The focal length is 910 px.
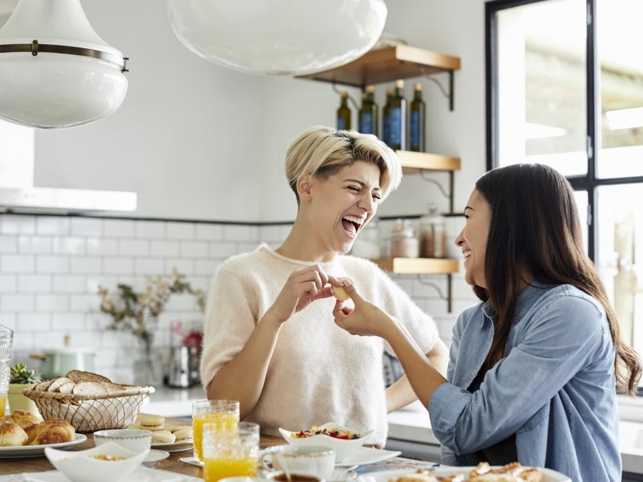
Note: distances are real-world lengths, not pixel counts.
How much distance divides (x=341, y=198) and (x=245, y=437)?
0.99 meters

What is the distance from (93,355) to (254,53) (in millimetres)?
3140

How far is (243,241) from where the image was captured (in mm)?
5343

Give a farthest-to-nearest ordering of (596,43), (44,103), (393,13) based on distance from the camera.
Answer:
(393,13) > (596,43) > (44,103)

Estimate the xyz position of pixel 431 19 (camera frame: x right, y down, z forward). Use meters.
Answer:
(0.55, -1.11, 4.52)

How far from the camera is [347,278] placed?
2.28 meters

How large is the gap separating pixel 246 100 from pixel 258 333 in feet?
11.1

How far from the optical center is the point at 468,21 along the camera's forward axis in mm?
4358

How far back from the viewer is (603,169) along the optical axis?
3.96m

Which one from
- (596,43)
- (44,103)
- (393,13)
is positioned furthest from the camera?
(393,13)

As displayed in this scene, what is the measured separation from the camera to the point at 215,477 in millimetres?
1554

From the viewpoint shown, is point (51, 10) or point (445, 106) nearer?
point (51, 10)

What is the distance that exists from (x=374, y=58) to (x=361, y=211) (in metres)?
1.95

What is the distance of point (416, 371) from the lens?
78.6 inches

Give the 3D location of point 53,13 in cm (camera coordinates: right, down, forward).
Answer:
(-59, -50, 202)

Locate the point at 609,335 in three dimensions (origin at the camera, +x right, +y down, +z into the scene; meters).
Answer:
(0.60, 0.20, 1.90)

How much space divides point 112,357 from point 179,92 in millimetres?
1494

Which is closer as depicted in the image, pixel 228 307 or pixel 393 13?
pixel 228 307

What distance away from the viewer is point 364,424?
2407 mm

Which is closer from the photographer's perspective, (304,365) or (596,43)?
(304,365)

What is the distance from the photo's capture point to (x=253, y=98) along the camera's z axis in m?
5.44

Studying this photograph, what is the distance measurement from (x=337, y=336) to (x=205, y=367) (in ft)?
1.19

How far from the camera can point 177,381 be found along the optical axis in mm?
4792
